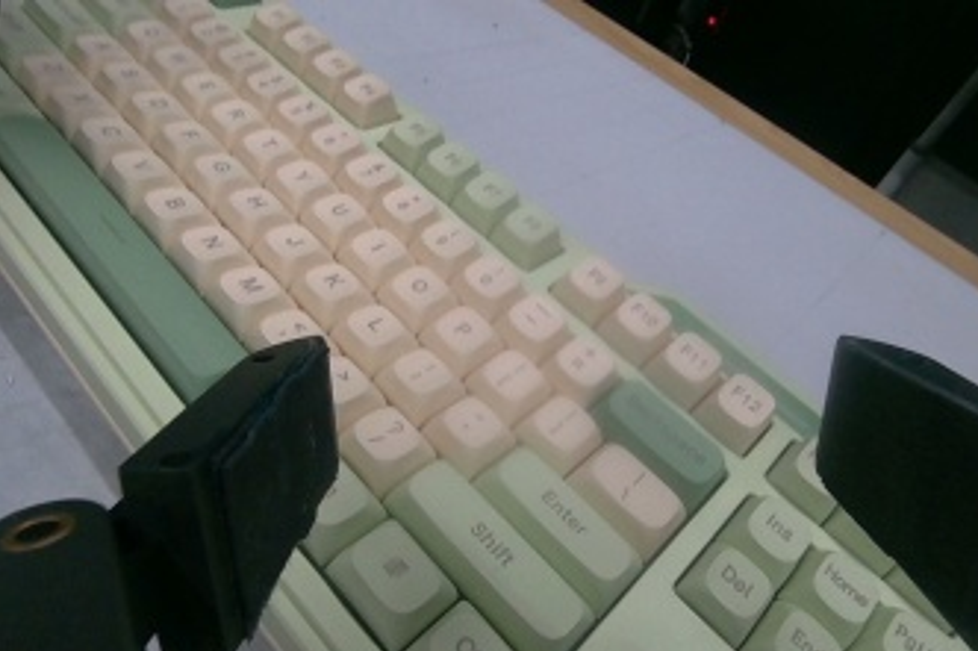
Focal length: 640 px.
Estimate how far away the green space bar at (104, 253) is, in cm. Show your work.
True span: about 1.7 cm
Endpoints: (83, 270), (138, 226)
Span in pixels = sqrt((138 - 83)^2 + (270 - 226)^2) = 70 px
Depth = focal length * true span / span in pixels = 640 * 1.7 / 70 = 15.5 cm
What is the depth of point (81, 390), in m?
0.17
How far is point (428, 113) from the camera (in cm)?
31.1
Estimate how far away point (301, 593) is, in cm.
12.8
